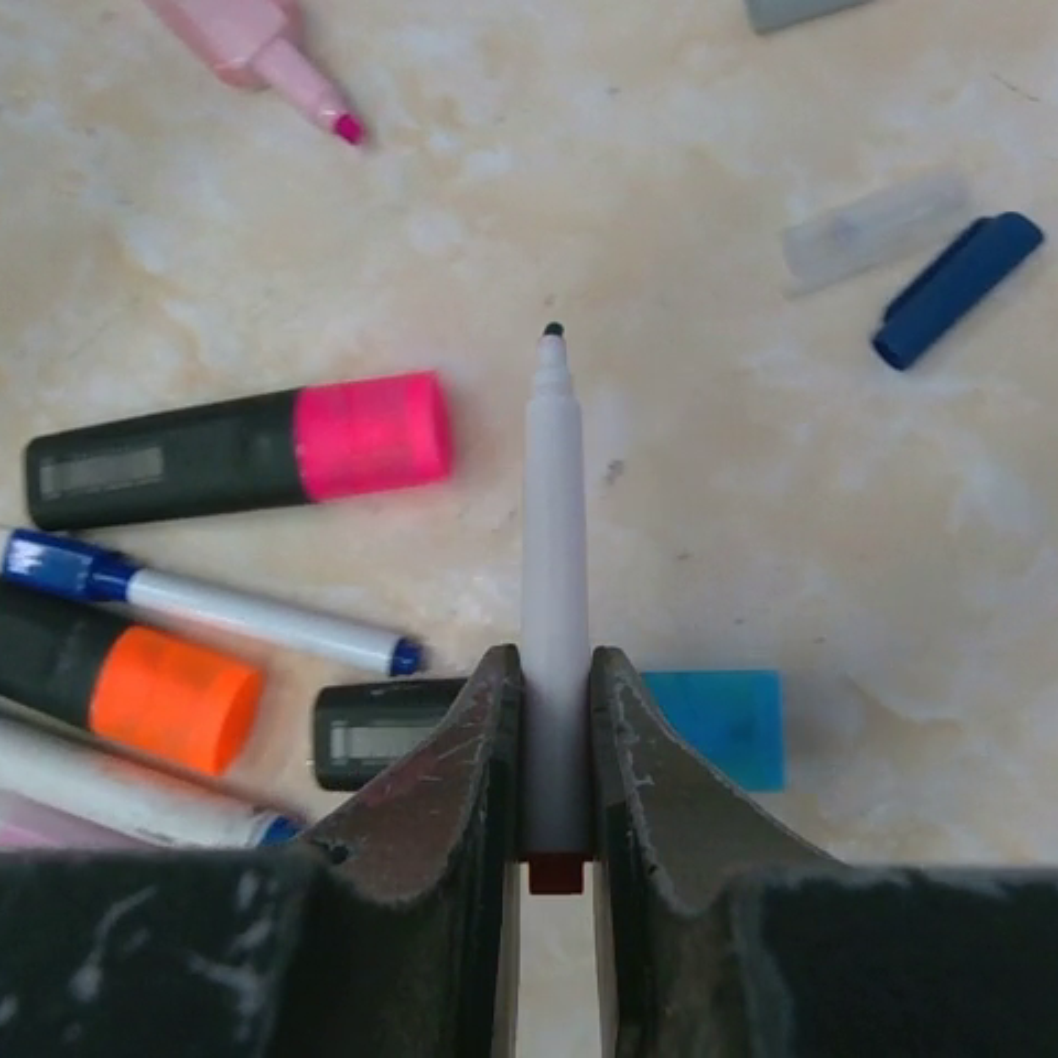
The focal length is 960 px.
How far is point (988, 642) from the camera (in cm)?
21.1
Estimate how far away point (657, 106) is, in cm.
23.0
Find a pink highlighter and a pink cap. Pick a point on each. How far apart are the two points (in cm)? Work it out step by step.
Pink highlighter: pixel (234, 45), depth ≈ 23.1 cm
Pink cap: pixel (371, 435), depth ≈ 21.4 cm
Gap in the image plane ≈ 10.5 cm
Depth gap = 23.1 − 21.4 = 1.7 cm
Straight-line distance = √(gap in the image plane² + depth gap²) = √(10.5² + 1.7²) = 10.6 cm
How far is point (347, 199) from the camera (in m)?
0.238
